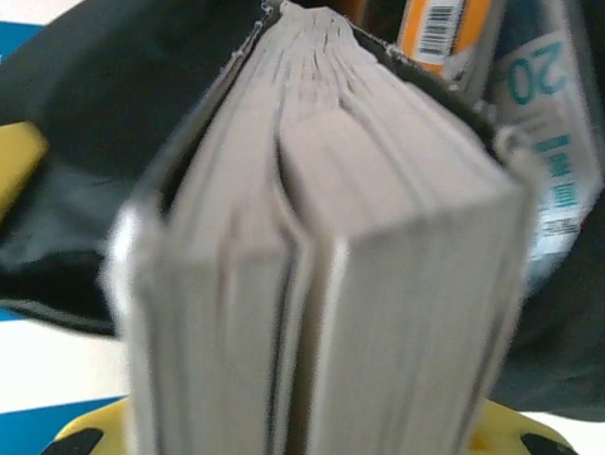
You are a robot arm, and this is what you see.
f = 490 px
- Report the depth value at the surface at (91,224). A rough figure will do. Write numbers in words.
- Nine inches
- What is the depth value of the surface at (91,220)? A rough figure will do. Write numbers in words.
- Nine inches
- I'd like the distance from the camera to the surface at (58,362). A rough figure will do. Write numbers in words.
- Twenty-seven inches
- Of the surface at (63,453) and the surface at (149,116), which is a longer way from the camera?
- The surface at (149,116)
